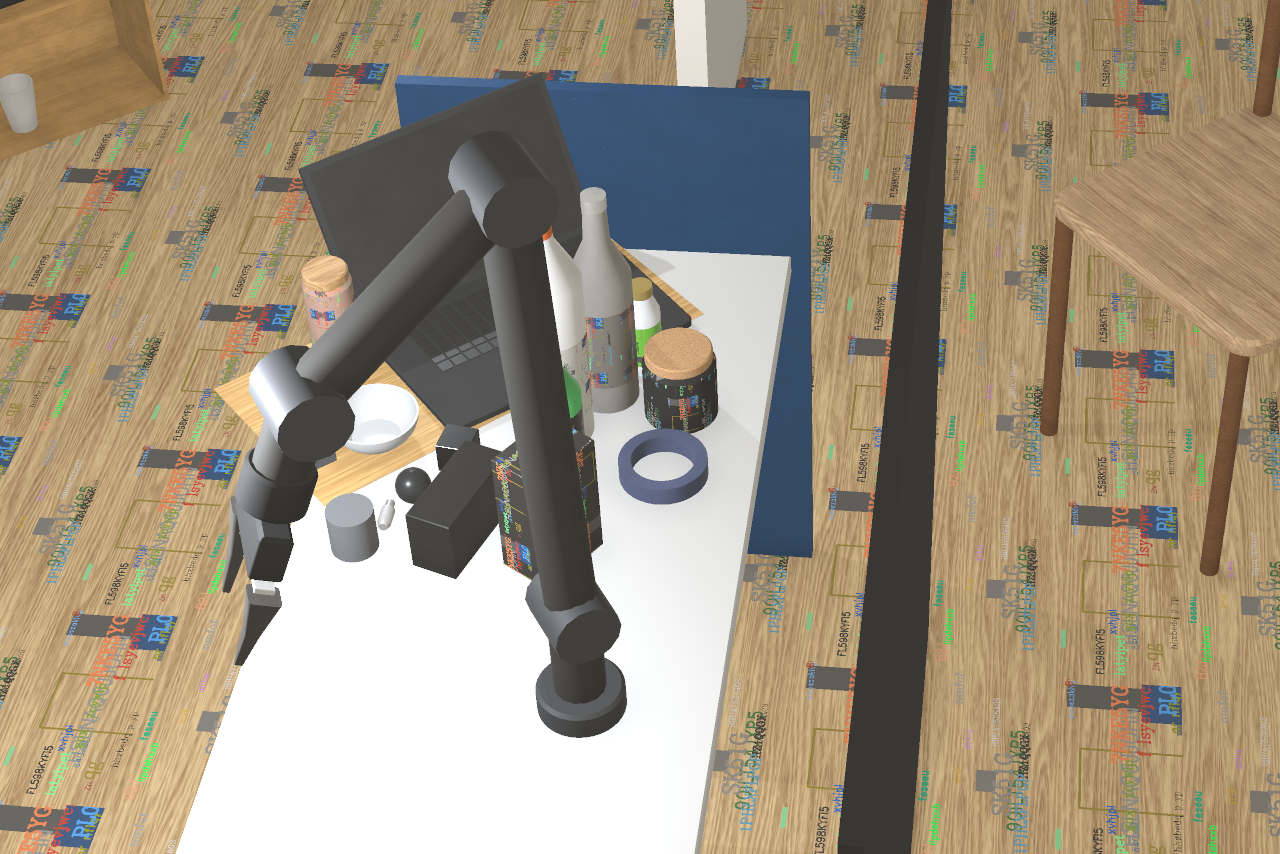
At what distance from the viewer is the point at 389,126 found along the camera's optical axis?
472.9 cm

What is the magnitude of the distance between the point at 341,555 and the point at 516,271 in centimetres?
72.3

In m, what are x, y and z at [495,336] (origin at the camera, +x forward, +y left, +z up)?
(3.139, 0.181, 0.113)

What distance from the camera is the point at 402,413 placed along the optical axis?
119.62 inches

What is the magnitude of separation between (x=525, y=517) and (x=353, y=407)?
0.37m

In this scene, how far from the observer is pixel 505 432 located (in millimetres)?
3024

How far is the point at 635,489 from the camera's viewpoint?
2.92 m

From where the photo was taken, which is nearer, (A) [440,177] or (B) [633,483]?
(B) [633,483]

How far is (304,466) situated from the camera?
7.450 feet

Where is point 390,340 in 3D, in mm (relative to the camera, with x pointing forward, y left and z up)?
(2225, 221, 77)

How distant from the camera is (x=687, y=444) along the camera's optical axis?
295.7 centimetres

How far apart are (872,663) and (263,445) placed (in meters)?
0.61

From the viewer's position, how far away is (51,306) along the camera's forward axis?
4375 millimetres

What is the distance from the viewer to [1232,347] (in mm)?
3454

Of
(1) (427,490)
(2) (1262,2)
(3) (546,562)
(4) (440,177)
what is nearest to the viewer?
(3) (546,562)

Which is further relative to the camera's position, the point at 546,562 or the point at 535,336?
the point at 546,562

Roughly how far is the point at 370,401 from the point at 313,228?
151.3 cm
